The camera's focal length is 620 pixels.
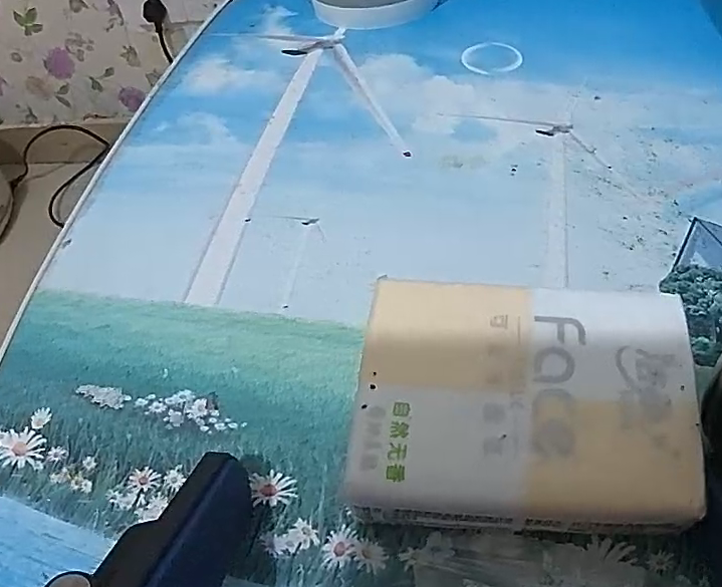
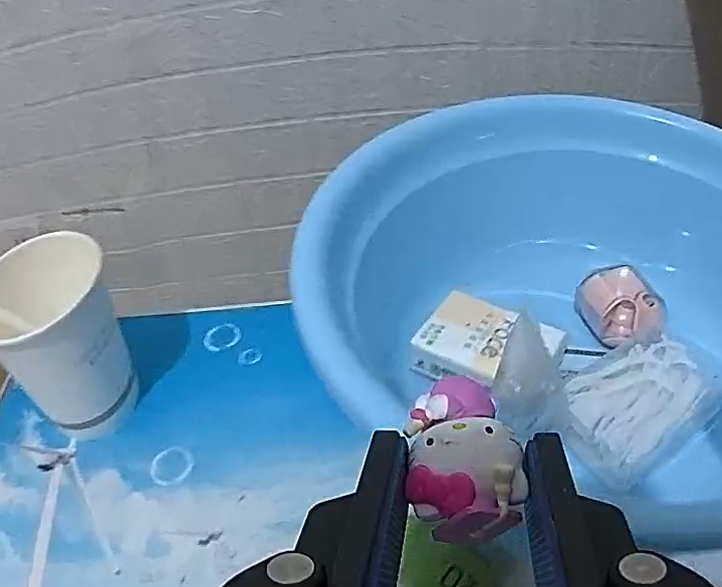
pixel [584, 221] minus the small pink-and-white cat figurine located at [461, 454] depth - 21.6 centimetres
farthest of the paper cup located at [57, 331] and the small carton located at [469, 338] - the small carton
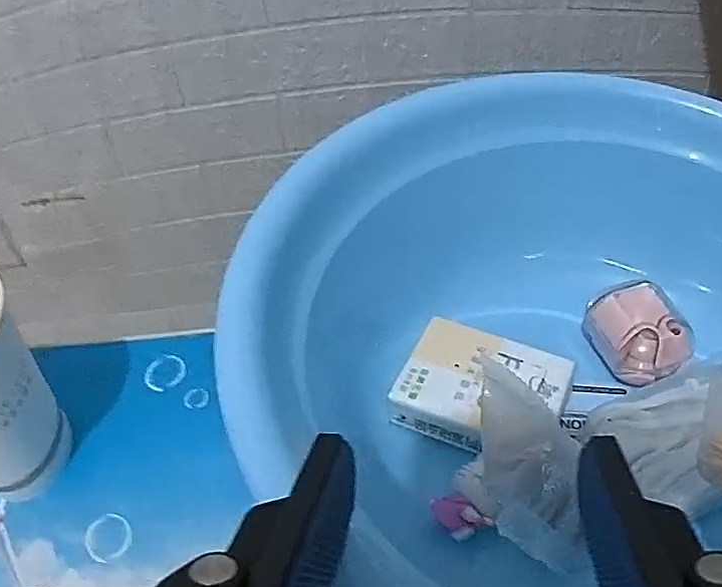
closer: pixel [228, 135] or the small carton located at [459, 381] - the small carton located at [459, 381]
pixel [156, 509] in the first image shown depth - 12.4 centimetres
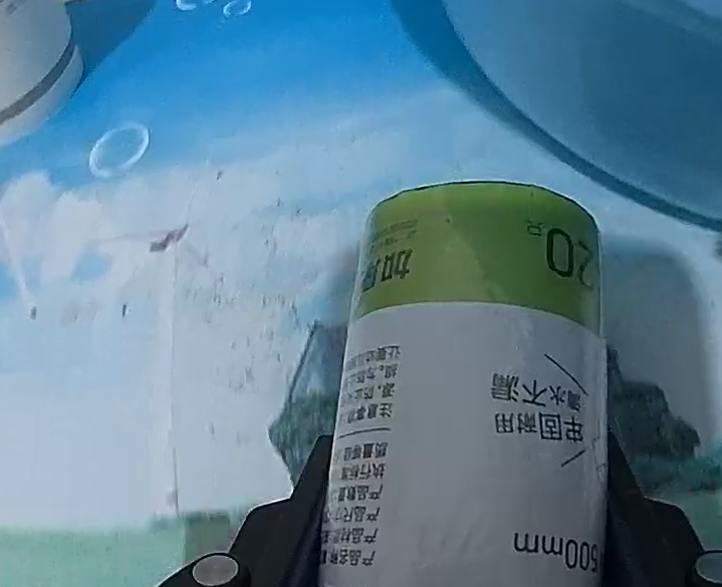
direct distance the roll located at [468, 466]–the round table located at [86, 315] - 11.8 centimetres
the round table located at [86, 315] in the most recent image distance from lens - 15.6 centimetres
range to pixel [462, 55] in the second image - 63.6 centimetres
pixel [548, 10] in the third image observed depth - 55.7 centimetres
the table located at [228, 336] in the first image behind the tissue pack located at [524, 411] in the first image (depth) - 4.6 centimetres
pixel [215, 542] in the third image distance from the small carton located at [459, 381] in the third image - 11.2 centimetres
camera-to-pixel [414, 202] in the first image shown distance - 16.5 centimetres
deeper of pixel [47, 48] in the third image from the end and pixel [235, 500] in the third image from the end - pixel [47, 48] in the third image from the end
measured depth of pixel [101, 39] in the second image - 60.1 centimetres
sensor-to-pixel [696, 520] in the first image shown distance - 8.8 centimetres
